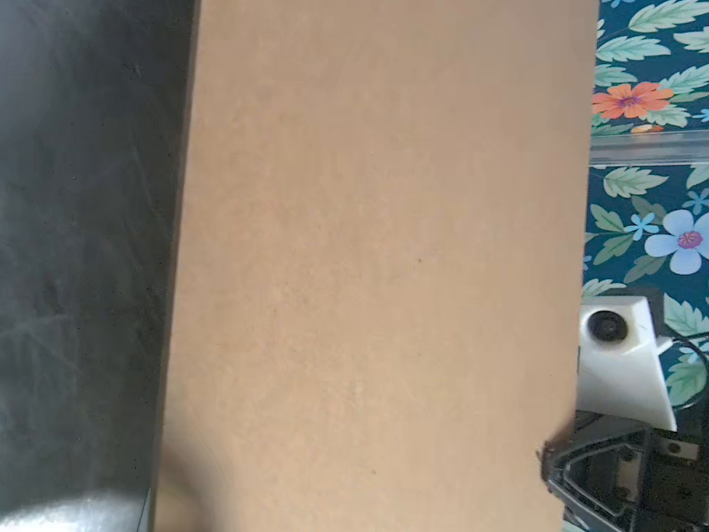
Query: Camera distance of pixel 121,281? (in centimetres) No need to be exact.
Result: 14 cm
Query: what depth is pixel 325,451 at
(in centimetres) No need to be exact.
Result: 12 cm
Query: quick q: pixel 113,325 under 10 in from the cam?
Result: Yes
